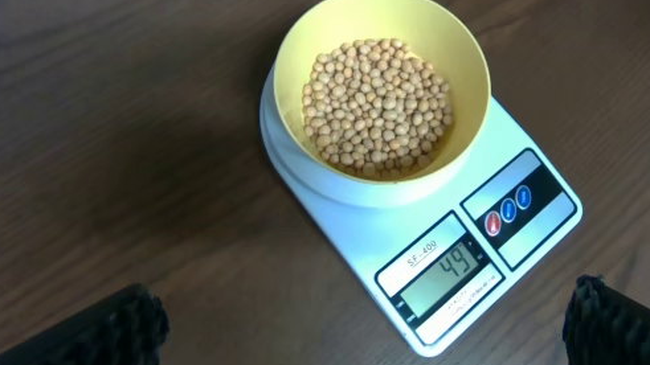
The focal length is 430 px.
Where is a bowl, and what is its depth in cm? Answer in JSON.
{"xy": [366, 13], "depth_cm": 26.7}
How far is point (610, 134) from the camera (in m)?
0.333
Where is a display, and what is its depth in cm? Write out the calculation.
Position in the image: (457, 263)
Edges: (409, 306), (469, 253)
Span in pixels = √((469 - 409)² + (306 - 253)²) = 80 px
Real span ≈ 5.0 cm
Depth = focal length × real span / span in pixels = 430 × 5.0 / 80 = 26.9 cm
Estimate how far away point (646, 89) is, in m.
0.350
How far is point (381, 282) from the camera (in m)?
0.260
